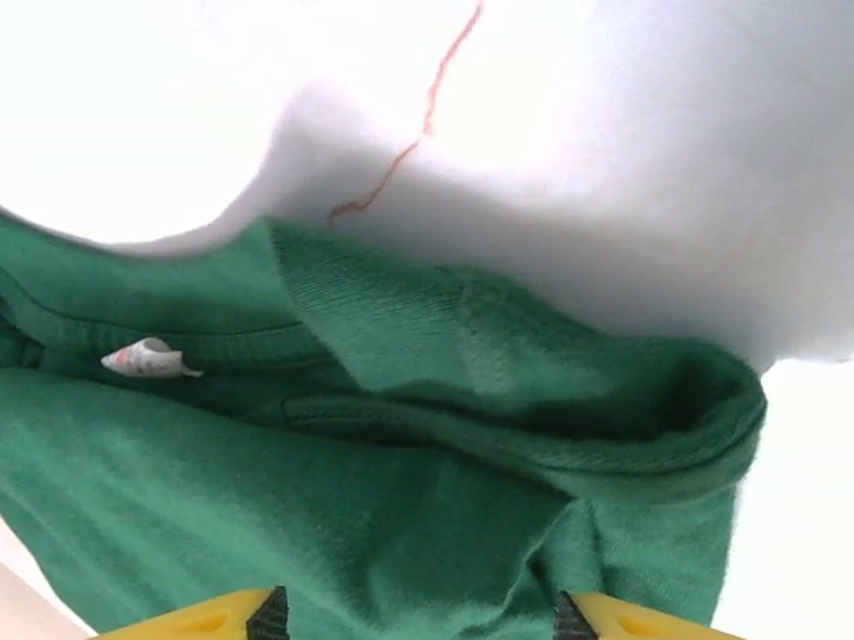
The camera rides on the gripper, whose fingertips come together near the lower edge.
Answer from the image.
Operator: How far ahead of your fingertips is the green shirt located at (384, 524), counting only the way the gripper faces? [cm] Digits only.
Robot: 2.3
